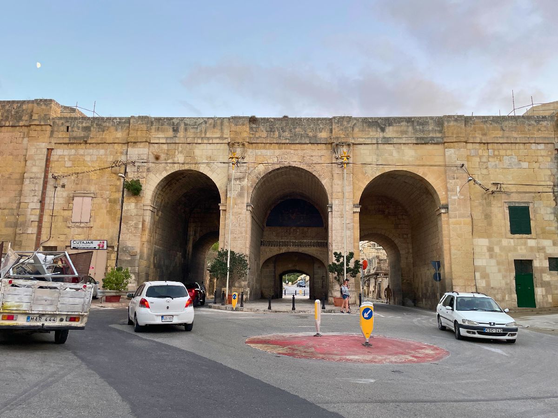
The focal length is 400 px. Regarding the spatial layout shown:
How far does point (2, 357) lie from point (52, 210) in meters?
18.7

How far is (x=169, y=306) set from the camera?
36.0 feet

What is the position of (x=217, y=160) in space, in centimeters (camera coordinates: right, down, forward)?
(-367, -287, 2358)

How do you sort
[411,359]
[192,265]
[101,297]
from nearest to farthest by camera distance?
[411,359], [101,297], [192,265]

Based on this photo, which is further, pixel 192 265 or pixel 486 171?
pixel 192 265

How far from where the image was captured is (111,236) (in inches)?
910

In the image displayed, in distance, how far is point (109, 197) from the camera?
2355 centimetres

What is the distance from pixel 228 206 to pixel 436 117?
43.5ft

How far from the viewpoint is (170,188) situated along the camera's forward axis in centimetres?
2534

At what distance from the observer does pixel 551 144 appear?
74.2 ft

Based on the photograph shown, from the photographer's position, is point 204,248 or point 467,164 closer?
point 467,164

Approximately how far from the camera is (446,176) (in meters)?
22.6

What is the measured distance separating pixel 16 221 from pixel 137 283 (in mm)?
8409

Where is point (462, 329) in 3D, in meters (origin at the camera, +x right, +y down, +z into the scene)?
(5.09, 3.36, 10.98)

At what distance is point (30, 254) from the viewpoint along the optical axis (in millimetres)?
10109

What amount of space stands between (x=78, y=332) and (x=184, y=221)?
20756 millimetres

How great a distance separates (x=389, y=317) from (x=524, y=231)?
32.9 feet

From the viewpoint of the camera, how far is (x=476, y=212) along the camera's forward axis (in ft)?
72.5

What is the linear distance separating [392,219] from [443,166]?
26.7 ft

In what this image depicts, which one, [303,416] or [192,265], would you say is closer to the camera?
[303,416]

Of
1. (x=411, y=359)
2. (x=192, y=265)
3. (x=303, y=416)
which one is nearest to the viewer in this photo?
(x=303, y=416)

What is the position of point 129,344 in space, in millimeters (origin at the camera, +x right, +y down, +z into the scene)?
(-3379, 3063, 8945)

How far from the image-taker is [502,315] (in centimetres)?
1135
